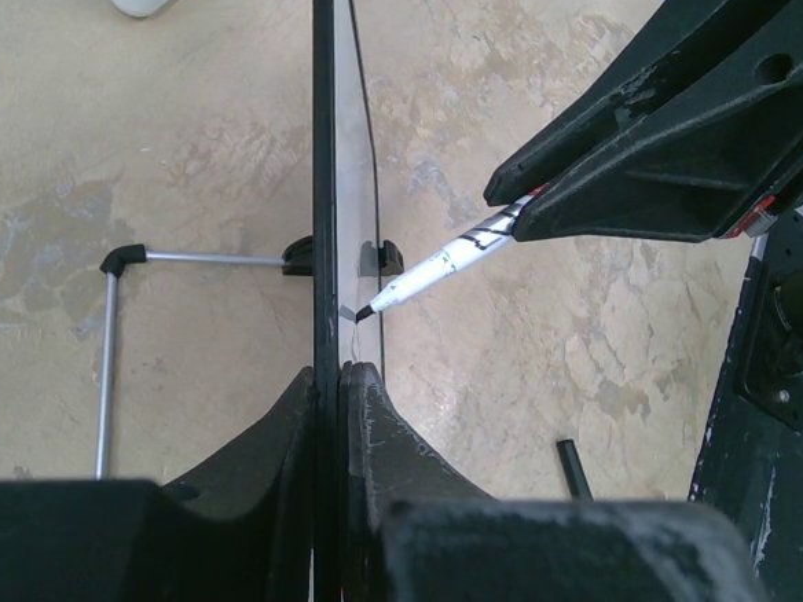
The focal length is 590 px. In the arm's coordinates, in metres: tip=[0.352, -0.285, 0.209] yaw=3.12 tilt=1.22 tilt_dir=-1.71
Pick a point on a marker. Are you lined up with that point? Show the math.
Marker: at (490, 234)
Going straight down, the gripper lands at: (243, 439)
Gap right in the picture ≈ 0.046 m
Gap up in the picture ≈ 0.046 m
Picture right, in the arm's axes = (cos(yaw), sin(yaw)) = (cos(3.12), sin(3.12)) = (-1.000, 0.022)
Picture up, in the arm's axes = (-sin(yaw), cos(yaw)) = (-0.022, -1.000)
Move = gap right × picture right + gap up × picture up = 0.046 × (-1.000, 0.022) + 0.046 × (-0.022, -1.000) = (-0.047, -0.045) m
New position = tip + move = (0.352, -0.285) + (-0.047, -0.045) = (0.305, -0.330) m
Length of the move = √((-0.047)² + (-0.045)²) = 0.065 m
Lined up (within 0.02 m)? 0.065 ≥ 0.02, so no
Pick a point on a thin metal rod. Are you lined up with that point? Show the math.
Thin metal rod: at (113, 282)
Going straight down, the gripper lands at: (243, 439)
Gap right in the picture ≈ -0.077 m
Gap up in the picture ≈ 0.078 m
Picture right, in the arm's axes = (cos(yaw), sin(yaw)) = (cos(3.12), sin(3.12)) = (-1.000, 0.022)
Picture up, in the arm's axes = (-sin(yaw), cos(yaw)) = (-0.022, -1.000)
Move = gap right × picture right + gap up × picture up = -0.077 × (-1.000, 0.022) + 0.078 × (-0.022, -1.000) = (0.075, -0.080) m
New position = tip + move = (0.352, -0.285) + (0.075, -0.080) = (0.427, -0.365) m
Length of the move = √(0.075² + (-0.080)²) = 0.110 m
Lined up (within 0.02 m)? 0.110 ≥ 0.02, so no
